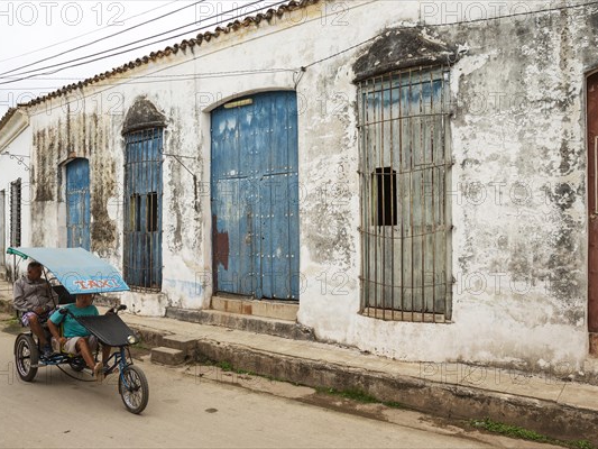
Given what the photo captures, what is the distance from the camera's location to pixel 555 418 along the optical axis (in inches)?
169

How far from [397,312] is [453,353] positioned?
805 mm

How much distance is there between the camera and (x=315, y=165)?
676 centimetres

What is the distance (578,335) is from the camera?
4822mm

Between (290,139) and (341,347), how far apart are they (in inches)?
115

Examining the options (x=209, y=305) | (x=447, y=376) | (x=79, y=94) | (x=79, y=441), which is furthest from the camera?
(x=79, y=94)

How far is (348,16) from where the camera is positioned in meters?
6.43

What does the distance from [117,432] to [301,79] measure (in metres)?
4.70

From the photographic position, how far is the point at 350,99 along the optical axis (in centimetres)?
643

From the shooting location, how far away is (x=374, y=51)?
242 inches

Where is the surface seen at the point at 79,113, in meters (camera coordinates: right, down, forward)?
(-4.64, -2.33, 11.23)

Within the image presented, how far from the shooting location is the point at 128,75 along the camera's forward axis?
32.0 feet

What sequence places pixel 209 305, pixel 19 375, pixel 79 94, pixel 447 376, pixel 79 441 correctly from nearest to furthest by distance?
pixel 79 441 → pixel 447 376 → pixel 19 375 → pixel 209 305 → pixel 79 94

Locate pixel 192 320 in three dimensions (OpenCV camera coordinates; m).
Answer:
(-1.68, 1.51, 8.36)

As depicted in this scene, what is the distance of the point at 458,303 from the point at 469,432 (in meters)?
1.40

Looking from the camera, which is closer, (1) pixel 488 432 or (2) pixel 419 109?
(1) pixel 488 432

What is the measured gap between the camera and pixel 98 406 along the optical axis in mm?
5192

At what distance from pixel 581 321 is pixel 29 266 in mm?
5910

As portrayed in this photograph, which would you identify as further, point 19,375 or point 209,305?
point 209,305

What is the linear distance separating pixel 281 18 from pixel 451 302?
14.2 feet

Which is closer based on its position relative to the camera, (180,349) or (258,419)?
(258,419)

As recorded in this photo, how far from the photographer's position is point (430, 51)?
5.69 meters

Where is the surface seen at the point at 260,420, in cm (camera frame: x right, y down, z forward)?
(-35, 178, 482)
